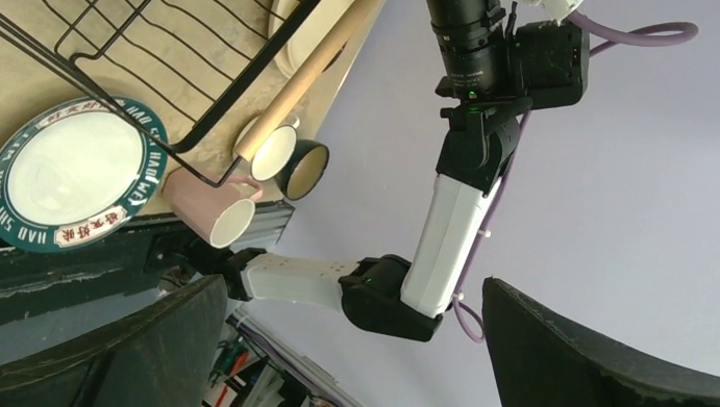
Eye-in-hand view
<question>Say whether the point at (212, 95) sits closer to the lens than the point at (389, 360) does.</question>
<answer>Yes.</answer>
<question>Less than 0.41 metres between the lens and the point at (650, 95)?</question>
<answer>No.</answer>
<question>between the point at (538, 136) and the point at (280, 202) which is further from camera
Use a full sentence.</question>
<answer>For the point at (538, 136) versus the point at (280, 202), the deeper object is the point at (280, 202).</answer>
